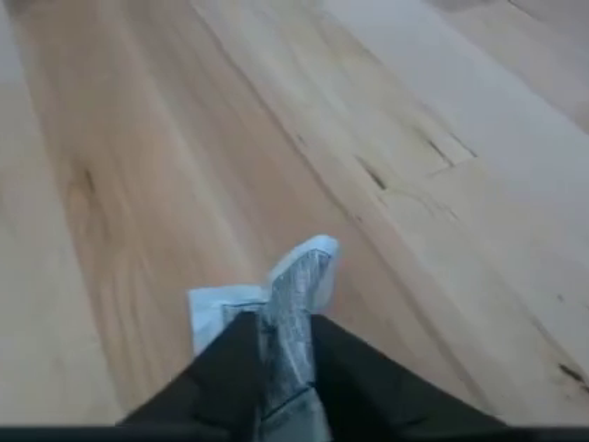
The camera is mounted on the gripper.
depth of the white packet at [272, 330]
A rough figure will do.
0.10 meters

